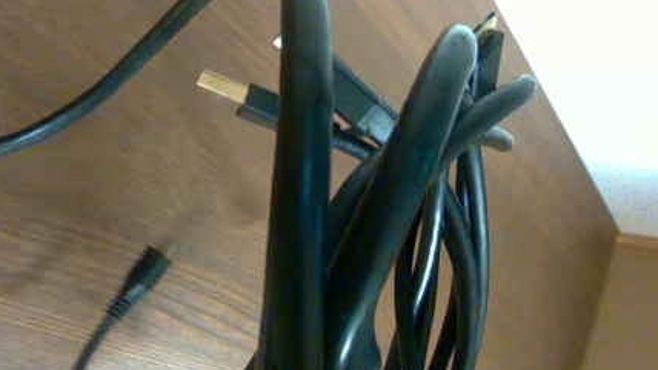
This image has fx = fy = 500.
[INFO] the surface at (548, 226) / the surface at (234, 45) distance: 0.554 metres.
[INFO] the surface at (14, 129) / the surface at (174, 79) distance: 0.090 metres.
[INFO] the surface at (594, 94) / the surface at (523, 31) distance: 0.134 metres.
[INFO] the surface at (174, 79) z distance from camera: 0.291 metres.
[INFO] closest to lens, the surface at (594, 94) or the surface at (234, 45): The surface at (234, 45).
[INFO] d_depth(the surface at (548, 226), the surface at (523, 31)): 0.130 metres.
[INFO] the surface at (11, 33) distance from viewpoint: 0.231 metres.
